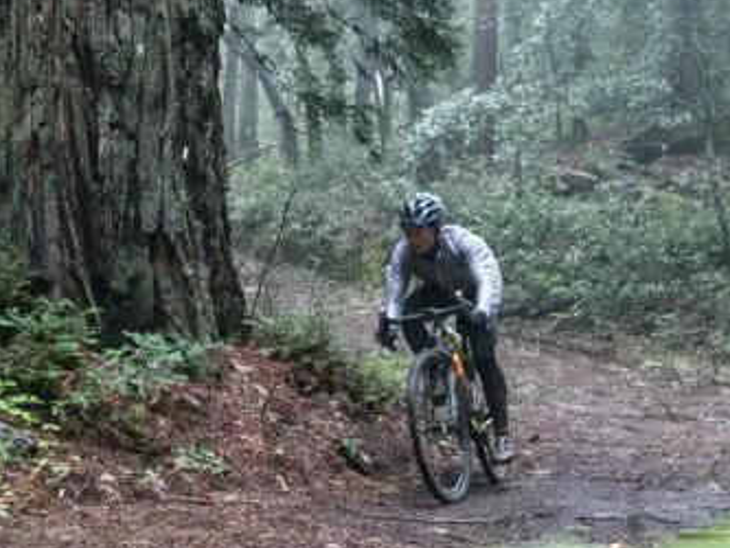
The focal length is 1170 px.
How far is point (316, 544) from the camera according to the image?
5.77m

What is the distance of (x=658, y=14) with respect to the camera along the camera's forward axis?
26.8 meters

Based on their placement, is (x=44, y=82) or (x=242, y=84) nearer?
(x=44, y=82)

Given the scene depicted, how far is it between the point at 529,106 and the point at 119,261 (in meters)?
16.7

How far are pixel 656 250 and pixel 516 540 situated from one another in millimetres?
14422

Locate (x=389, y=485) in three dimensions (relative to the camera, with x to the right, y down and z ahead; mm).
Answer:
(167, 1523, 8470)

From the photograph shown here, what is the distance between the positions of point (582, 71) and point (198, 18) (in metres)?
19.6

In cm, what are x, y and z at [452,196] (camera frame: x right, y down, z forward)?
(176, -159, 2439)

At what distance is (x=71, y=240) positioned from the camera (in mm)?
7704

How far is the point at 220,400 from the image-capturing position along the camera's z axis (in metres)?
7.92

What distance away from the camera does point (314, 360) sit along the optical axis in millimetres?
9348

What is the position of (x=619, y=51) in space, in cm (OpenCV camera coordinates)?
(583, -515, 2813)

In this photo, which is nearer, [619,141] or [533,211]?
[533,211]

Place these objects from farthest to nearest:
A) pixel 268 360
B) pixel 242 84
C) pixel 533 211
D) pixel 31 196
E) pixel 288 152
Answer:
pixel 242 84, pixel 288 152, pixel 533 211, pixel 268 360, pixel 31 196

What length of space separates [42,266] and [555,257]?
48.5 feet

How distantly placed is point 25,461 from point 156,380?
129 centimetres

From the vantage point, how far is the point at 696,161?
25499 millimetres

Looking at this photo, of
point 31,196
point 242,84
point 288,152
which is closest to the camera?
point 31,196

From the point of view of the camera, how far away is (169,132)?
8393 millimetres

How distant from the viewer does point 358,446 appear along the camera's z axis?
8.74 meters

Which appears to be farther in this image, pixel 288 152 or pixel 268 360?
pixel 288 152

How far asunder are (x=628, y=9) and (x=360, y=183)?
7.61 meters

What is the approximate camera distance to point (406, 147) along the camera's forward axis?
25.9m
